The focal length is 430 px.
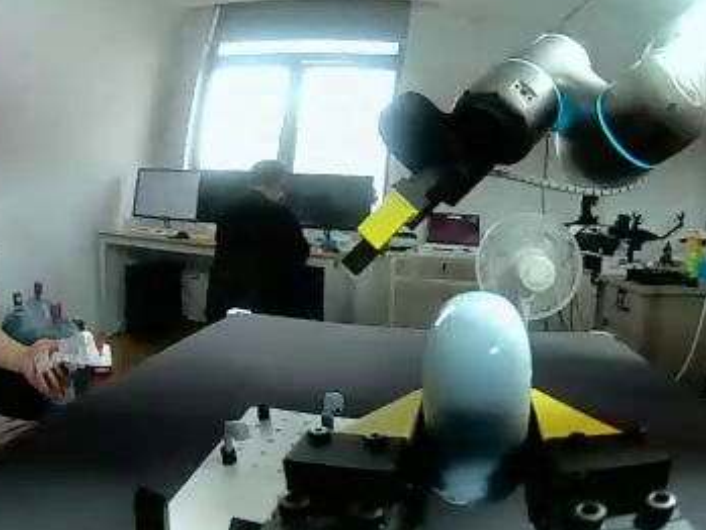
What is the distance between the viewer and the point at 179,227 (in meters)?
2.746

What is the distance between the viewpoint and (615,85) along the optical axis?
331mm

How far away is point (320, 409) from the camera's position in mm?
405

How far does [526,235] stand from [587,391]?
0.850 metres

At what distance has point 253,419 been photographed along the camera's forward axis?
1.192 ft

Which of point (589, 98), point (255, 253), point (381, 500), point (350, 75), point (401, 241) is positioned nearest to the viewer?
point (381, 500)

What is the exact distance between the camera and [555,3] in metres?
2.268

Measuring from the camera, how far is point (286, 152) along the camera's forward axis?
9.815 feet

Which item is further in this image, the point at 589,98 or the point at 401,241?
the point at 401,241

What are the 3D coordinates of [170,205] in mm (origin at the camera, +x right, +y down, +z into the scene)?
(-1270, -370, 2716)

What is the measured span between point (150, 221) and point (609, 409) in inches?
118.94

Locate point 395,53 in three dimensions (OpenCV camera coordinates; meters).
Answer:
(0.237, -1.497, 2.771)

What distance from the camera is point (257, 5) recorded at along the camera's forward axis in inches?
112.12

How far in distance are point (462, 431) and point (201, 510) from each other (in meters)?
0.218

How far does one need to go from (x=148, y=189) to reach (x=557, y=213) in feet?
9.320

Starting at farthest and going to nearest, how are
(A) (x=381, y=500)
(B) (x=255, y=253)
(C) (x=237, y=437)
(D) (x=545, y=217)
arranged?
(B) (x=255, y=253), (D) (x=545, y=217), (C) (x=237, y=437), (A) (x=381, y=500)

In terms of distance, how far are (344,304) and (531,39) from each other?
2.241 metres

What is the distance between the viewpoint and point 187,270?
112.87 inches

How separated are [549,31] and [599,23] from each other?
1.292 feet

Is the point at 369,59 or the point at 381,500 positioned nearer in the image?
the point at 381,500

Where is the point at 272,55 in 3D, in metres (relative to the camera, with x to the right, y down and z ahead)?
(-0.700, -1.542, 2.942)

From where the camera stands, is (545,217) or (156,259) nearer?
(545,217)

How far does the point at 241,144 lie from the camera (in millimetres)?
3050
